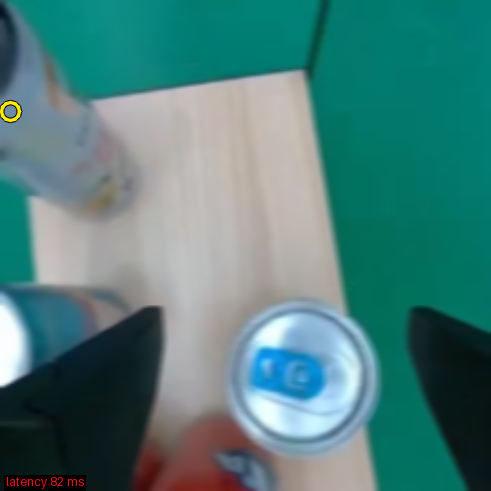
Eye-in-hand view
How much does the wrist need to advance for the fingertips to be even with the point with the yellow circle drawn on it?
Depth-wise, along the approach, the point with the yellow circle drawn on it lies in front of the fingers by 49mm.

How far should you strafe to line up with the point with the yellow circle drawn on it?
The sideways correction needed to align the end effector with the point with the yellow circle drawn on it is 85mm left.

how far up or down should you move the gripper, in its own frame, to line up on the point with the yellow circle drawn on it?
In the wrist camera image, the vertical offset of the point with the yellow circle drawn on it from the gripper's pointing line is 49mm up.

